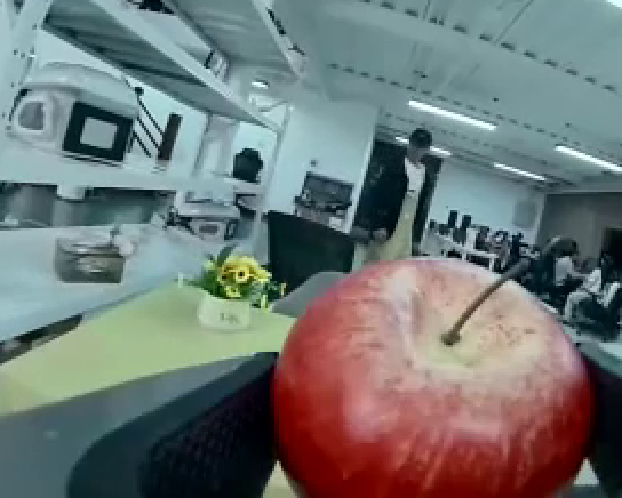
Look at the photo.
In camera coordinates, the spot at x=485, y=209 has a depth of 214 in.
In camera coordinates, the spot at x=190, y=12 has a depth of 67 in.
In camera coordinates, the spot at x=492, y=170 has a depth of 210 in.
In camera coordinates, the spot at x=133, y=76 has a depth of 66 in.
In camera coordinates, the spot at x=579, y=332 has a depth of 154 in.
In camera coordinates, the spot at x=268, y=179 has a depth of 100 in.
